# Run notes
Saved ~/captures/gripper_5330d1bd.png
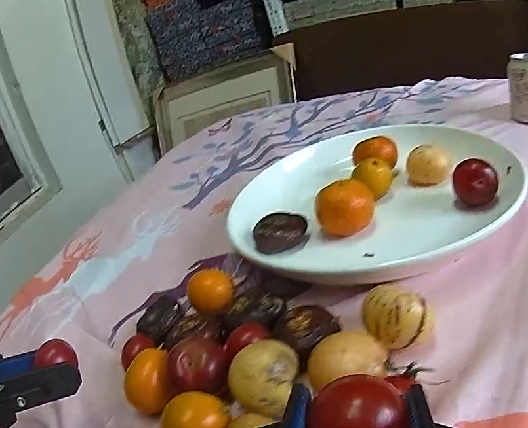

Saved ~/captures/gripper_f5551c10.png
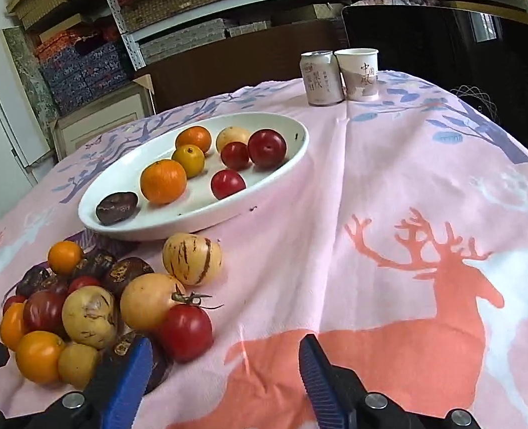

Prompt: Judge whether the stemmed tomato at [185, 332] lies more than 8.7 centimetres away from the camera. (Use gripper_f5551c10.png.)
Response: yep

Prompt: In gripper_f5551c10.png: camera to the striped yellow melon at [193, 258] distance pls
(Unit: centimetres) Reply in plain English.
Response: Judging by eye, the striped yellow melon at [193, 258] is 19 centimetres from the camera.

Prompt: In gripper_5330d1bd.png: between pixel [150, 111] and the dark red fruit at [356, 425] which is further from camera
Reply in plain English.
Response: In terms of distance to the camera, between pixel [150, 111] and the dark red fruit at [356, 425] the larger belongs to pixel [150, 111].

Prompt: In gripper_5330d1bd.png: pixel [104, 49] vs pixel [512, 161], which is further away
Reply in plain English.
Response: Of pixel [104, 49] and pixel [512, 161], the one farther from the camera is pixel [104, 49].

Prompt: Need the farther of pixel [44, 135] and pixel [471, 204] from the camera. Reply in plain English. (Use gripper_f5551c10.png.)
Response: Of pixel [44, 135] and pixel [471, 204], the more distant from the viewpoint is pixel [44, 135].

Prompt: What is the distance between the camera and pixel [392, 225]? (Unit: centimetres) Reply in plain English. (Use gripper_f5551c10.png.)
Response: The depth of pixel [392, 225] is 21 centimetres.

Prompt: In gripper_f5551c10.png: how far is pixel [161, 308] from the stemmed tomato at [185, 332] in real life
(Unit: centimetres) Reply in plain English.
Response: The real-world distance between the stemmed tomato at [185, 332] and pixel [161, 308] is approximately 3 centimetres.

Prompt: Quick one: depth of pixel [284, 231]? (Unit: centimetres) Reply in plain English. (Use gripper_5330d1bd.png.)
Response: Pixel [284, 231] appears at a camera distance of 31 centimetres.

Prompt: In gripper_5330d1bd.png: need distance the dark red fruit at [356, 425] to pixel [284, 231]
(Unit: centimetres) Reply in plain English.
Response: The straight-line distance between the dark red fruit at [356, 425] and pixel [284, 231] is 22 centimetres.

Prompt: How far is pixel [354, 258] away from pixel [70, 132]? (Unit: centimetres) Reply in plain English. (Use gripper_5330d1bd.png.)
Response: A straight line from pixel [354, 258] to pixel [70, 132] would be 145 centimetres long.

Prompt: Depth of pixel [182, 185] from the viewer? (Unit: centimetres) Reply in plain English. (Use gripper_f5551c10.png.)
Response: The estimated depth of pixel [182, 185] from the camera is 29 centimetres.

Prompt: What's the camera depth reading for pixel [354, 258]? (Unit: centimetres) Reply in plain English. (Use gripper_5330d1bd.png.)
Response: Looking through the camera, pixel [354, 258] is about 29 centimetres away.

